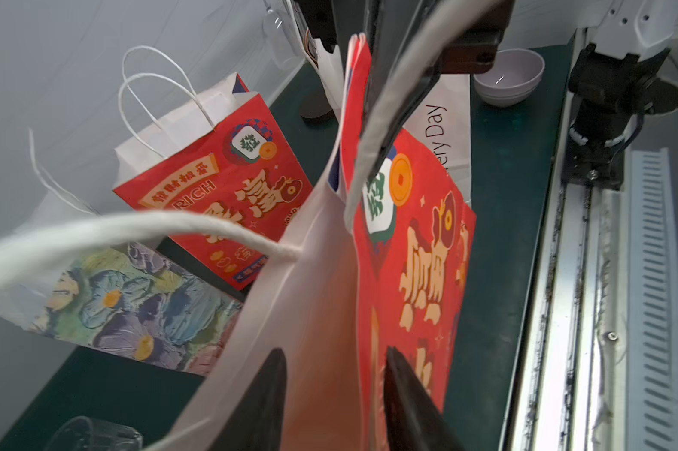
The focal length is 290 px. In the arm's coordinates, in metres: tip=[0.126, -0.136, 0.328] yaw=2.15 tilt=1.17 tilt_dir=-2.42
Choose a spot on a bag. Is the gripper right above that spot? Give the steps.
Bag: pixel (229, 172)
Spot straight below the gripper: (425, 425)
Error right in the picture ≈ -0.193 m
Error up in the picture ≈ 0.257 m
Picture right, in the arm's axes = (cos(yaw), sin(yaw)) = (cos(2.15), sin(2.15)) = (-0.547, 0.837)
Picture up, in the arm's axes = (-sin(yaw), cos(yaw)) = (-0.837, -0.547)
Move = error right · picture right + error up · picture up = -0.193 · (-0.547, 0.837) + 0.257 · (-0.837, -0.547) = (-0.110, -0.302) m
Target = tip + move = (0.126, -0.136) + (-0.110, -0.302) = (0.016, -0.438) m
Length of the move = √((-0.110)² + (-0.302)²) = 0.321 m
Lined up (within 0.02 m)? 0.321 ≥ 0.02, so no
